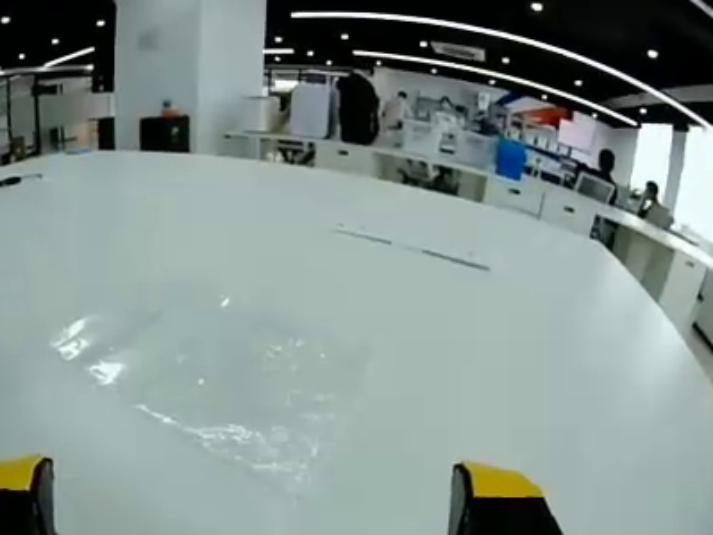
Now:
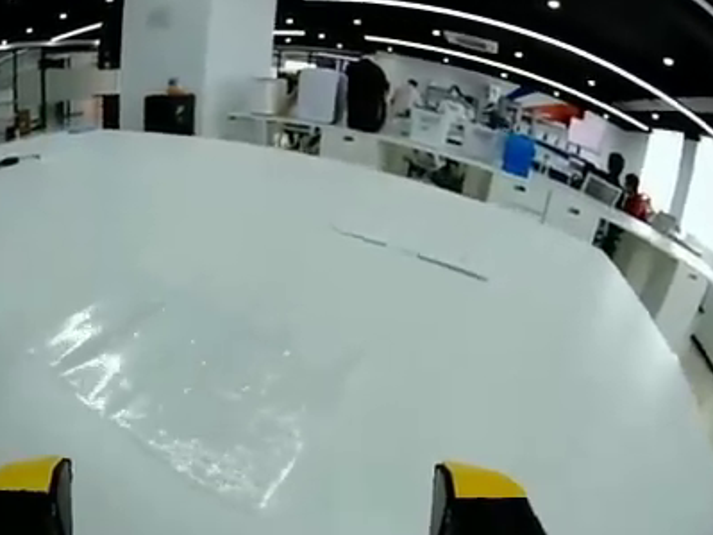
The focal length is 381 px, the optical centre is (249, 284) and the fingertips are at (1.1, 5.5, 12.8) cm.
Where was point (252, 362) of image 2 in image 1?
[266, 354]
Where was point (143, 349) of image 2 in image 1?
[157, 345]
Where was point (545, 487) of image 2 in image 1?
[564, 466]
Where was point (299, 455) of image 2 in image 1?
[322, 444]
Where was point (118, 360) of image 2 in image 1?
[134, 354]
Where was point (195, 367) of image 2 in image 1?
[209, 361]
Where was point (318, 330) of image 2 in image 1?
[330, 323]
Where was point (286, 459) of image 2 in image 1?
[310, 447]
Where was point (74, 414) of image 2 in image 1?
[94, 406]
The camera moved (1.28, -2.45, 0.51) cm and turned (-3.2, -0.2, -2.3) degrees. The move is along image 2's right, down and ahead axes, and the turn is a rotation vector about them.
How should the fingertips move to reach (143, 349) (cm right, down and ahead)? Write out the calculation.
Match in image 1: (157, 345)
Lens distortion: small
Corrected for the turn = (157, 345) rotated by (3.2, 0.2, 2.3) degrees = (157, 320)
Parallax in y = 320 − 349 = -29 px
Pixels from centre = 320 − 284 = 36 px
Depth = (focal length × move down − pixels from centre × move ahead) / parallax = (381 × (-2.45) − 36 × 0.51) / (-29) = (-933.45 − 18.36) / (-29) = -951.81 / (-29) = 32.8 cm
Right of the camera ≈ -9.5 cm
Down from the camera ≈ 5.9 cm
From the fingertips = (right, down, depth) − fingertips = (-9.5, 5.9, 32.8) − (1.1, 5.5, 12.8) = (-10.6, 0.4, 20.0) cm
Would closing now pinch that exact spot? no
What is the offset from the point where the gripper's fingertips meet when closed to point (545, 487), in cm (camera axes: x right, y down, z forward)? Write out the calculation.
Match in image 1: (564, 466)
Lens distortion: too large to triangulate
Depth ≈ 19.5 cm
Right of the camera ≈ 22.9 cm
Down from the camera ≈ 15.7 cm
From the fingertips = (right, down, depth) − fingertips = (22.9, 15.7, 19.5) − (1.1, 5.5, 12.8) = (21.8, 10.2, 6.7) cm
Would closing now pinch that exact spot? no
